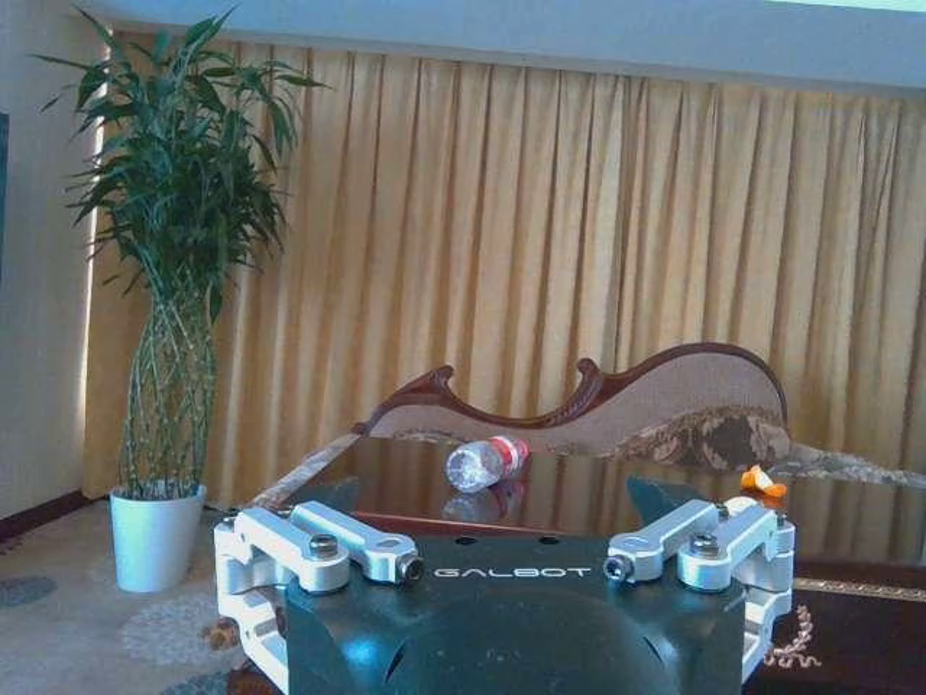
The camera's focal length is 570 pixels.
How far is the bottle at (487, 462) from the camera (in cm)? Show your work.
True span ≈ 5.9 cm
Edge pixels: (481, 442), (494, 482)
Span in the image = √((494 − 481)² + (482 − 442)²) = 42 px
Depth = focal length × true span / span in the image = 570 × 5.9 / 42 = 80.1 cm
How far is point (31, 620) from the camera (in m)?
1.865
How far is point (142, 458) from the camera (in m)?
2.258
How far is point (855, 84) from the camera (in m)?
2.664
